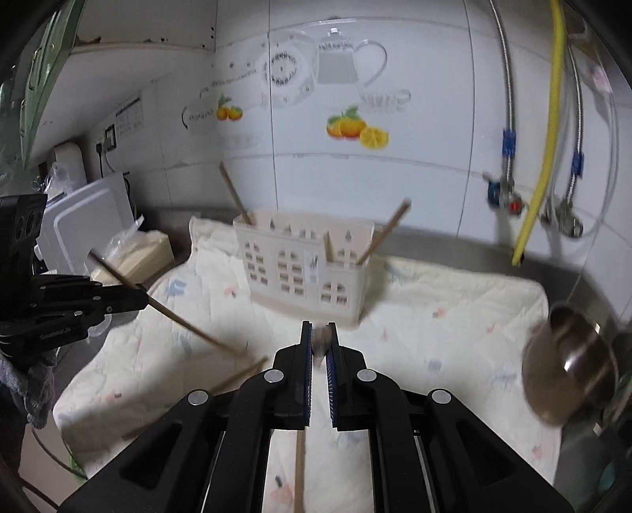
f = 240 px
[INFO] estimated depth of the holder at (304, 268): 31.6 centimetres
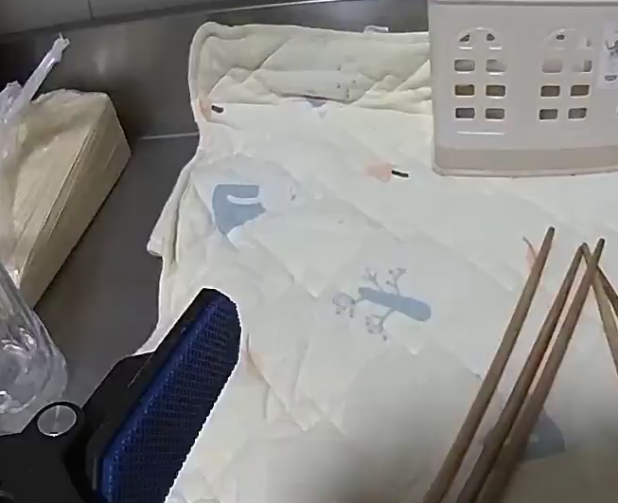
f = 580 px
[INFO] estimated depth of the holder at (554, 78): 36.3 centimetres
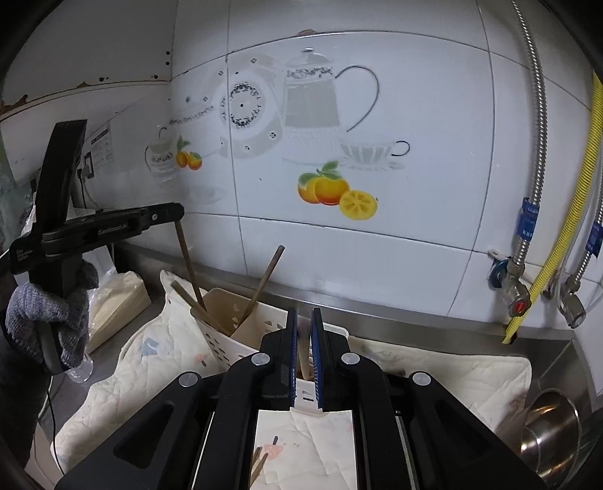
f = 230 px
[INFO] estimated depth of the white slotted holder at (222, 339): 25.2 centimetres
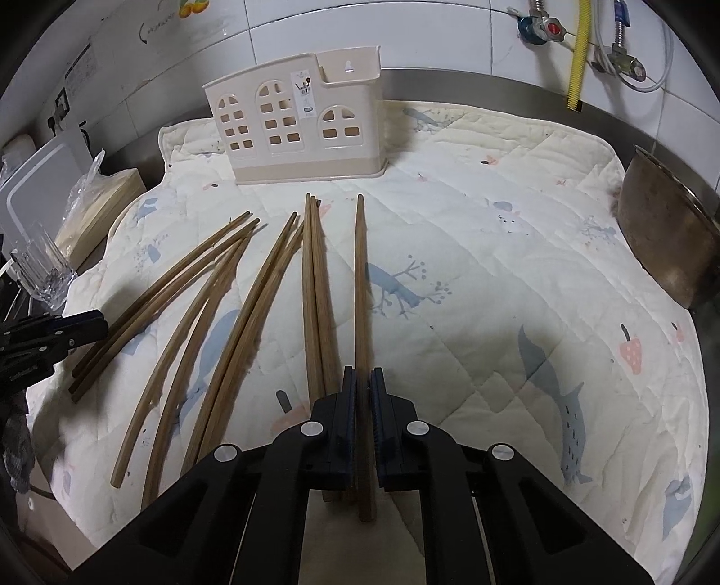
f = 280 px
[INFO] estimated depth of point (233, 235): 21.9 centimetres
